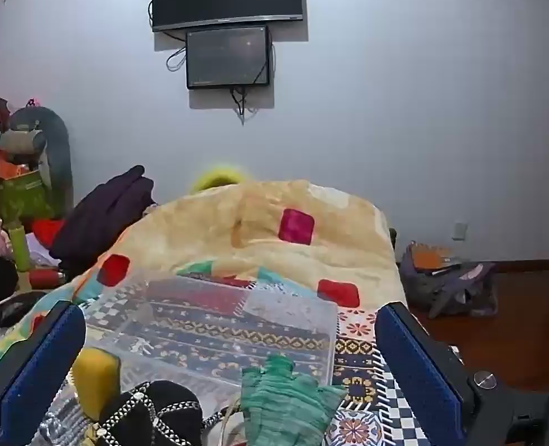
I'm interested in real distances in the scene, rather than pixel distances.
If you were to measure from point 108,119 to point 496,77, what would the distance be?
2114 millimetres

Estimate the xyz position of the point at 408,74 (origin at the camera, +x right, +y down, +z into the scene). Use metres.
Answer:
(0.671, -0.704, 1.481)

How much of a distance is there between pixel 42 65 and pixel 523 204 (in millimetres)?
2952

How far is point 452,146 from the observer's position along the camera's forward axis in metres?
1.58

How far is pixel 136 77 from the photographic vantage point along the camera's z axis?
157.6cm

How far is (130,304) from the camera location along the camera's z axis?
1.556 feet

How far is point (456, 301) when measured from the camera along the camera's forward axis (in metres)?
1.36

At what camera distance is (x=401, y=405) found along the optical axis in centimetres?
32.9

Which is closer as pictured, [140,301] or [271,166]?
[140,301]

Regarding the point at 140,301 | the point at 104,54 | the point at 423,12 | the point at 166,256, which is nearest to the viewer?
the point at 140,301

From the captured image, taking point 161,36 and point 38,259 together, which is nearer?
point 38,259

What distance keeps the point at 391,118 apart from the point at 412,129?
12.2 centimetres

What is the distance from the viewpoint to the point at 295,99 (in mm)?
1572

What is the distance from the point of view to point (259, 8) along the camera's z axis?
4.465 ft

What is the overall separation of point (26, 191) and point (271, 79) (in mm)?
1372

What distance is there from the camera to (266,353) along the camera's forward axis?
40.9cm

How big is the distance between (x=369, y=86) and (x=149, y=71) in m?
1.10

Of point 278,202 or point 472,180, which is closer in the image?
point 278,202

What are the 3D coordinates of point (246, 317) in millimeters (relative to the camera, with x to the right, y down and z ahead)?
(-38, 134, 475)

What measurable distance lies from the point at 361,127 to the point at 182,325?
55.26 inches

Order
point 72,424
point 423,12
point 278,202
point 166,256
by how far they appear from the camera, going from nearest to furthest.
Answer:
point 72,424 < point 166,256 < point 278,202 < point 423,12

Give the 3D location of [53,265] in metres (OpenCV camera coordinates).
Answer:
(-0.722, 0.148, 0.970)

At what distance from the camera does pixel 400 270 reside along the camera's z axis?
5.192 ft
